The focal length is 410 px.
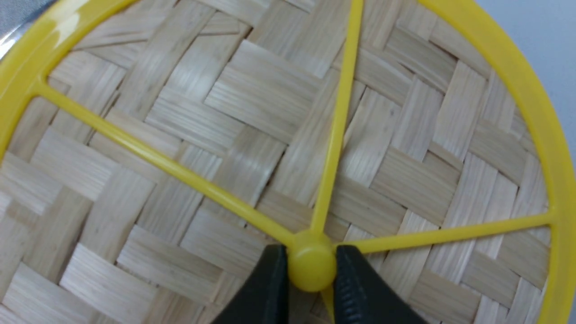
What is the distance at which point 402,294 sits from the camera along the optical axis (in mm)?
119

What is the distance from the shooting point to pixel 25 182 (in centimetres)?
11.6

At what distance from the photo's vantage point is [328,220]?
11.8 centimetres

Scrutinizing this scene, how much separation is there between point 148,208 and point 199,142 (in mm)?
23

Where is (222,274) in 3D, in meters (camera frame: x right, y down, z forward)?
(-0.021, 0.029, 0.113)

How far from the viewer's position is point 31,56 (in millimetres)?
120

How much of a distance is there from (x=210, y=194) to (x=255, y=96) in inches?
1.23

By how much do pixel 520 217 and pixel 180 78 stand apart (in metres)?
0.111

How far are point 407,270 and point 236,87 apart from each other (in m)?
0.073

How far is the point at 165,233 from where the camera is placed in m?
0.114

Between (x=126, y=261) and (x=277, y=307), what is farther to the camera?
(x=126, y=261)

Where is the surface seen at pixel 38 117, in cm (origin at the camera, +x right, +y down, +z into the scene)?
(-7.5, -1.5, 12.0)

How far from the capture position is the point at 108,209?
4.52 inches

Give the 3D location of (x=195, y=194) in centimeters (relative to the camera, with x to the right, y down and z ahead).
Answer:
(-2.9, 0.7, 11.6)

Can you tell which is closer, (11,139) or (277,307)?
(277,307)

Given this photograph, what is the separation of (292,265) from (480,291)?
0.060 m

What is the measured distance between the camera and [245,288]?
0.295ft

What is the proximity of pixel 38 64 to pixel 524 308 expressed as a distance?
0.163m

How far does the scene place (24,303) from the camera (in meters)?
0.107

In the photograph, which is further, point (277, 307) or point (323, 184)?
point (323, 184)

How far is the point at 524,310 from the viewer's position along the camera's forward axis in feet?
0.410
